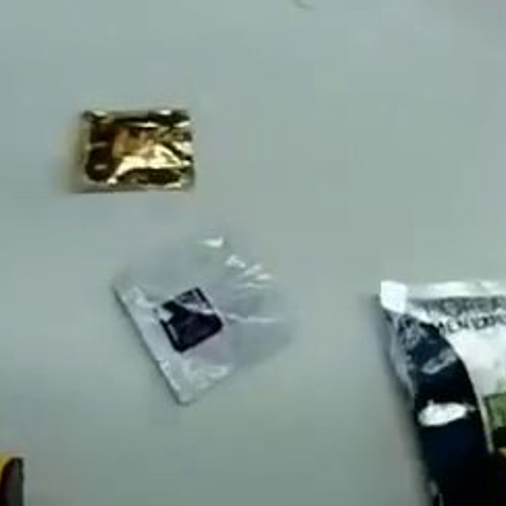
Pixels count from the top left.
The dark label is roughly 2 cm across.
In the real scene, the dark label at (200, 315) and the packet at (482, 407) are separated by 14 cm, point to point.
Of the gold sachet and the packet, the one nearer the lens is the packet.
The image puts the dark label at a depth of 18 cm.
